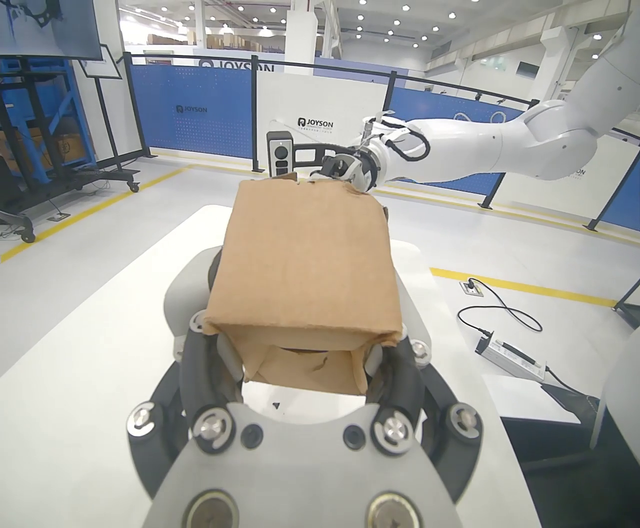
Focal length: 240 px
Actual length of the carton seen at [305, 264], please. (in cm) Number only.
10.3

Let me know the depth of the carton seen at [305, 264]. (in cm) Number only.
9.5

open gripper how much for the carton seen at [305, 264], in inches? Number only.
2.8

